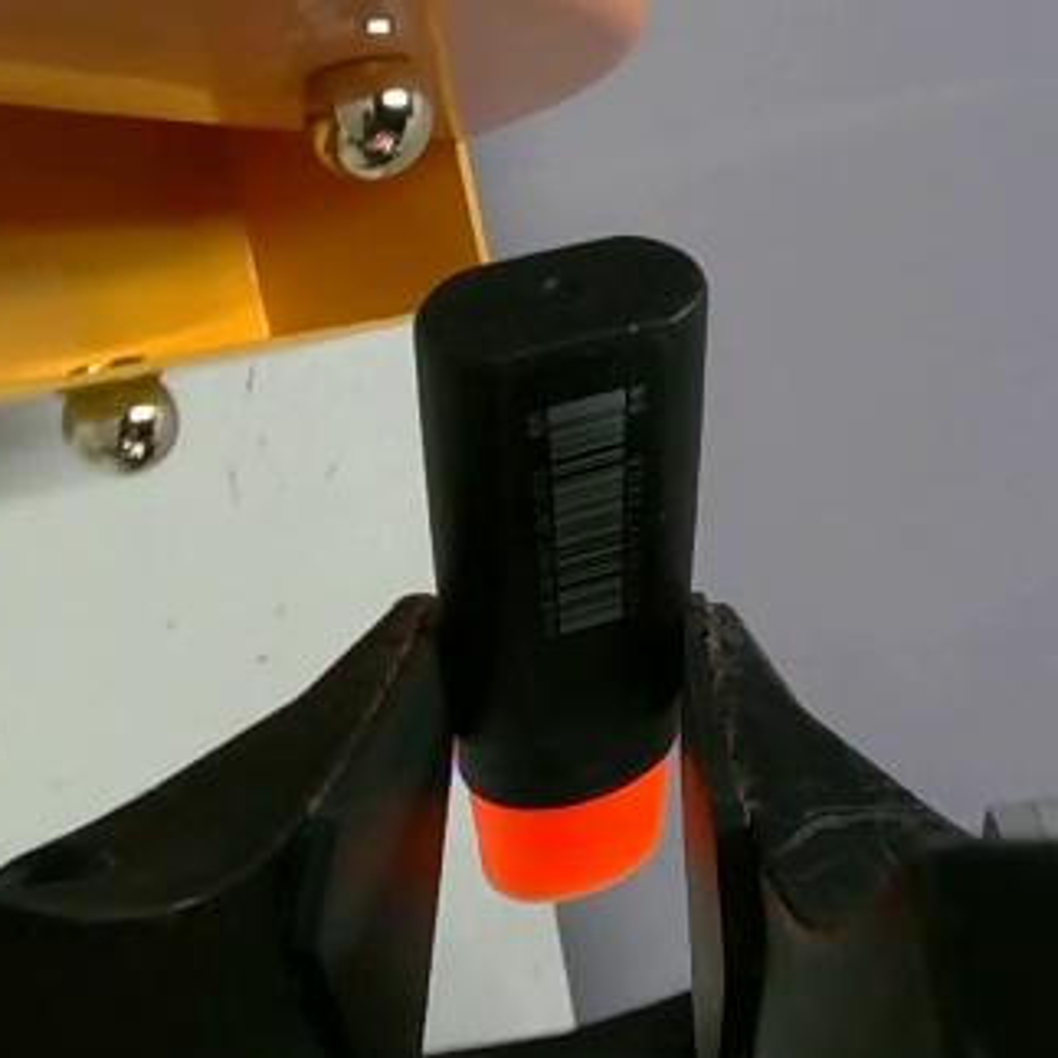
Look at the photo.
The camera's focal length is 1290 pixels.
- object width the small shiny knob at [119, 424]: 0.9 inches.
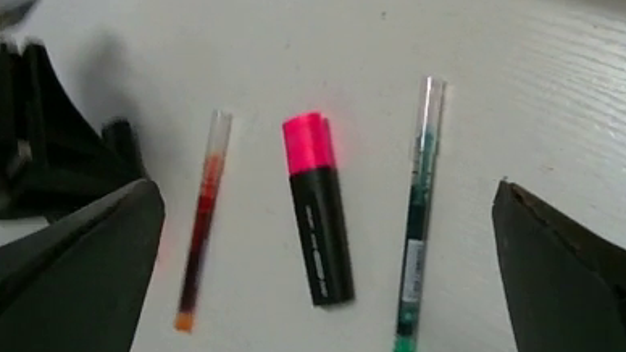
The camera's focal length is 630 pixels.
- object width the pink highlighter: 1.0 inches.
